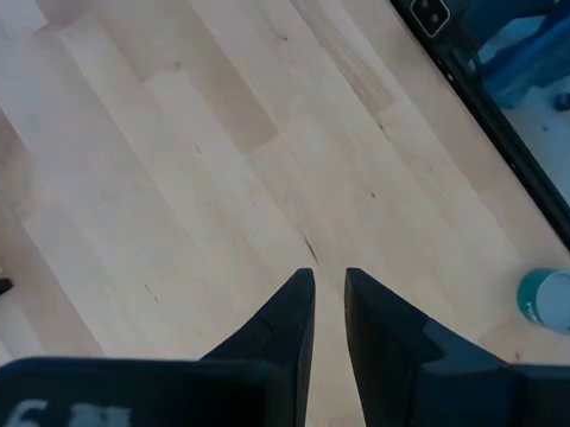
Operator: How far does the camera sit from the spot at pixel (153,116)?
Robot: 0.420 m
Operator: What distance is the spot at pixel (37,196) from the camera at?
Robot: 0.410 m
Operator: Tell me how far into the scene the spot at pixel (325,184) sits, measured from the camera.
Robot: 0.416 m
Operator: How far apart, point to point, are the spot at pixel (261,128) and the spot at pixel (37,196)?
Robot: 0.250 m
